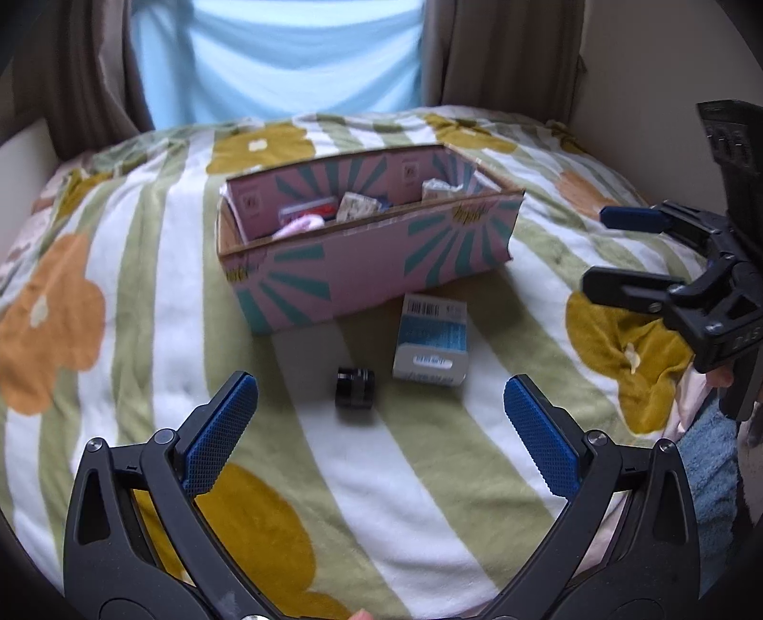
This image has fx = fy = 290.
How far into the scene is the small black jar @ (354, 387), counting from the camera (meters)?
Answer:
Maybe 0.232 m.
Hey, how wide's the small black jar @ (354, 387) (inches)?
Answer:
I'd put it at 1.3 in.
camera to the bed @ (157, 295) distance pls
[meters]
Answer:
Estimated at 0.280 m.
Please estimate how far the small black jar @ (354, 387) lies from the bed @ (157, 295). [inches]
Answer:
~10.4 in
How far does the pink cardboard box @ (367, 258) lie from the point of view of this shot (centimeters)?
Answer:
I'd estimate 25.8 cm.
